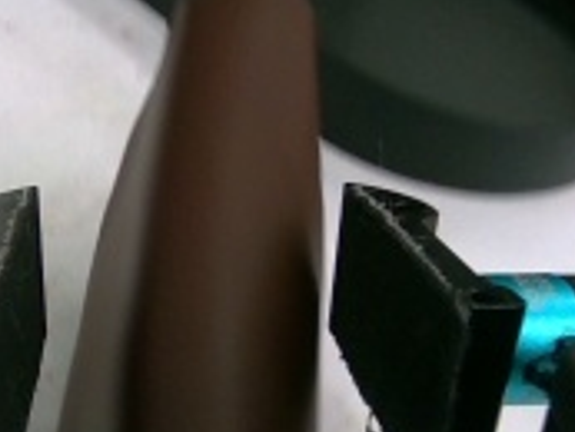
pixel (486, 64) vs the block near (211, 300) closest	block near (211, 300)
3D dist the block near (211, 300) to pixel (486, 64) (millimetres)	221
estimated 3D distance, pixel (18, 147) to pixel (510, 337) (millimetres)	162
